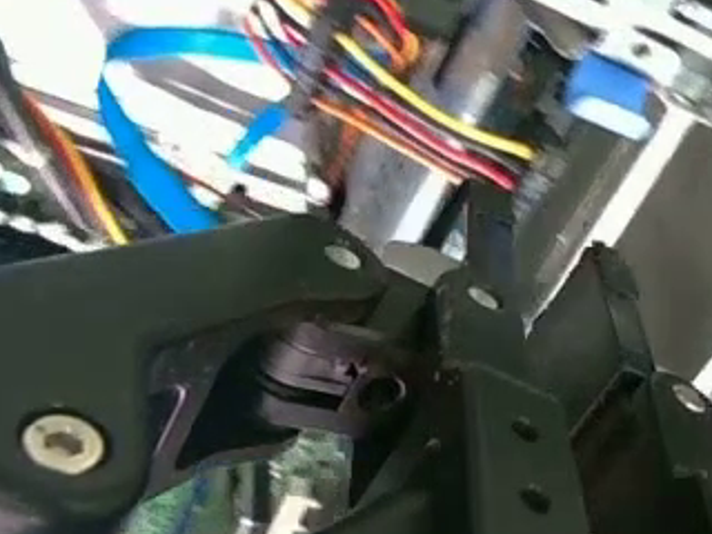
Okay, the spot at pixel (x=139, y=141) versus the spot at pixel (x=101, y=294): which one's closer to the camera? Answer in a sentence.
=> Between the spot at pixel (x=139, y=141) and the spot at pixel (x=101, y=294), the one more in the foreground is the spot at pixel (x=101, y=294).
Distance of the spot at pixel (x=370, y=406) from the lens? Roughly is fine. Answer in a sentence.
=> Measured from the camera, the spot at pixel (x=370, y=406) is 11 centimeters away.
The spot at pixel (x=225, y=232) or the spot at pixel (x=317, y=468), which one's closer? Answer in a sentence.
=> Of the two, the spot at pixel (x=317, y=468) and the spot at pixel (x=225, y=232), the one nearest the camera is the spot at pixel (x=225, y=232).
Estimate, in the real 3D scene, the distance from the spot at pixel (x=370, y=406) to the spot at pixel (x=139, y=141). Roughly is fine. Answer in a sentence.
=> The Euclidean distance from the spot at pixel (x=370, y=406) to the spot at pixel (x=139, y=141) measures 8 centimeters.
Tell me the distance between the camera and the spot at pixel (x=78, y=328). Roughly is fine. Answer in a sentence.
=> The image puts the spot at pixel (x=78, y=328) at a depth of 8 centimeters.
Compute the depth of the spot at pixel (x=403, y=328) in camera coordinates. Roughly is fine. Answer in a sentence.
=> The spot at pixel (x=403, y=328) lies at roughly 11 centimeters from the camera.
Please compute the straight-line distance between the spot at pixel (x=101, y=294) and the spot at pixel (x=225, y=232). Roughly is fine. Answer in a sentence.
=> distance from the spot at pixel (x=101, y=294) to the spot at pixel (x=225, y=232) is roughly 2 centimeters
Next, the distance between the spot at pixel (x=317, y=468) and the spot at pixel (x=403, y=328). Roughly is fine. Answer in a sentence.
=> The spot at pixel (x=317, y=468) and the spot at pixel (x=403, y=328) are 32 centimeters apart.
